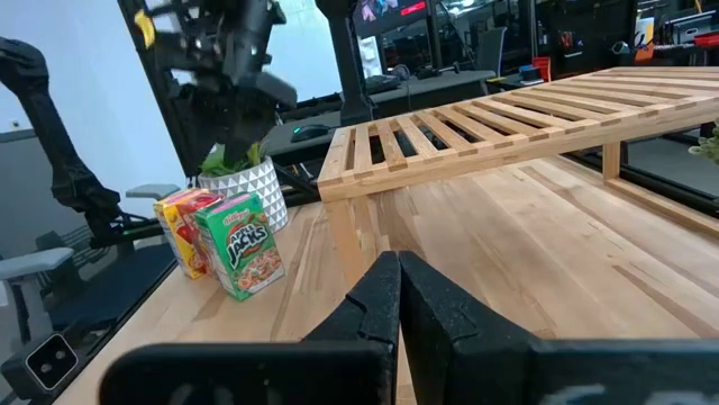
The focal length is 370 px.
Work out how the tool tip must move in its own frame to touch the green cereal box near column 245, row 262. 16.7 cm to the left, 17.8 cm down, 31.2 cm forward
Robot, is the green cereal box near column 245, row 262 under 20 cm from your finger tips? no
